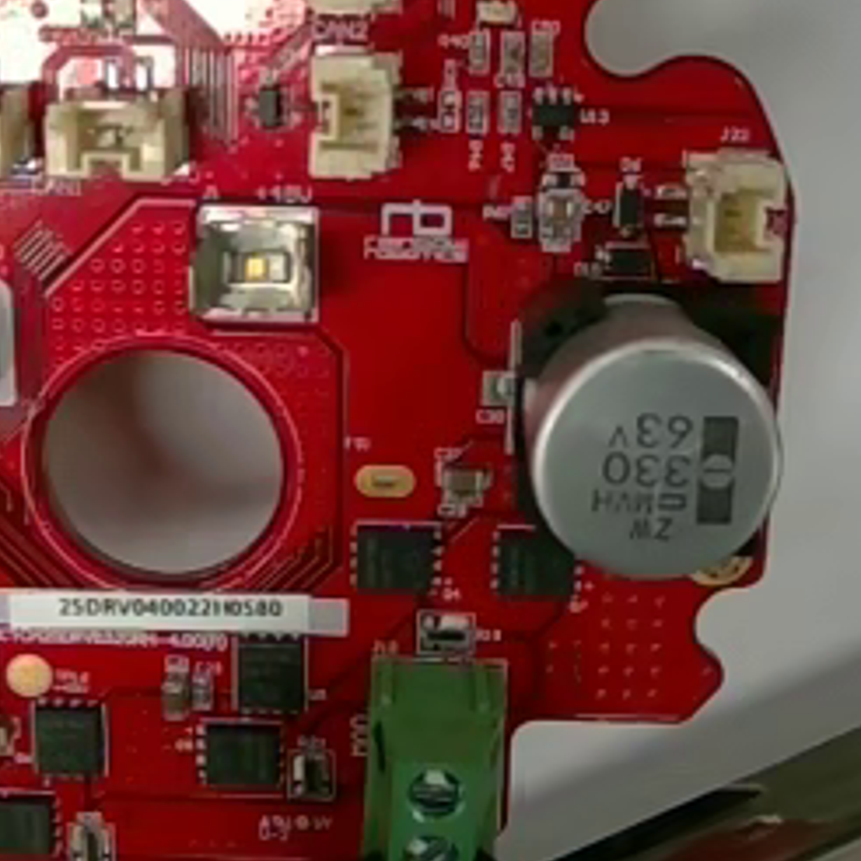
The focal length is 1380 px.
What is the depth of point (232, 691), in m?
0.110
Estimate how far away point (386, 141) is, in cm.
9.6
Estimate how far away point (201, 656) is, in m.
0.109
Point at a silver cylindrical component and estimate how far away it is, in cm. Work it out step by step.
Location: (642, 435)
Endpoints: (553, 353), (743, 544)
Apparent size = sqrt((743 - 553)^2 + (544 - 353)^2) = 269 px
True size ≈ 1.9 cm
Depth = focal length * true size / apparent size = 1380 * 1.9 / 269 = 9.7 cm
